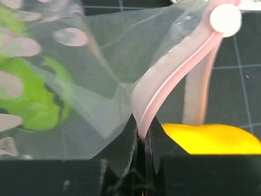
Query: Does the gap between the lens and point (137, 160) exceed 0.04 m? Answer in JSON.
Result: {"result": true}
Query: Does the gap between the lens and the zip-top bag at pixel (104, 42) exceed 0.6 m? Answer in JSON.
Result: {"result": false}
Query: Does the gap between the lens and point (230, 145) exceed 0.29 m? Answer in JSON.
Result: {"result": false}
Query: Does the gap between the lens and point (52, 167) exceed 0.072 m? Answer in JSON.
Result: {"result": false}
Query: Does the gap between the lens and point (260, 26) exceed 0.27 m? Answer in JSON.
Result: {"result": true}
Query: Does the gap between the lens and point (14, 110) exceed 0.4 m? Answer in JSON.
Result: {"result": false}
